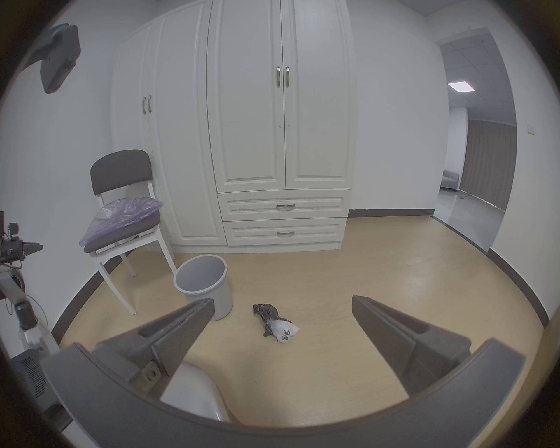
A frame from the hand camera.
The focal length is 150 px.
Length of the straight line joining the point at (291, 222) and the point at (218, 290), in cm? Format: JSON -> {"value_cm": 57.7}
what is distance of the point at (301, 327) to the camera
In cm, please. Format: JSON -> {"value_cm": 56.7}
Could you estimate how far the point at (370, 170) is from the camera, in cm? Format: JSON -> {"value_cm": 132.4}
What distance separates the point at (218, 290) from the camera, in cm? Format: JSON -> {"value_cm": 52.0}
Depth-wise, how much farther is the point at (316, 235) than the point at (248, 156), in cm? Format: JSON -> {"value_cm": 23.0}
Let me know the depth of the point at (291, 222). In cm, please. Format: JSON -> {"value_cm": 93.5}
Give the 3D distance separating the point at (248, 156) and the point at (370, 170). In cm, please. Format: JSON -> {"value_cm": 123.4}
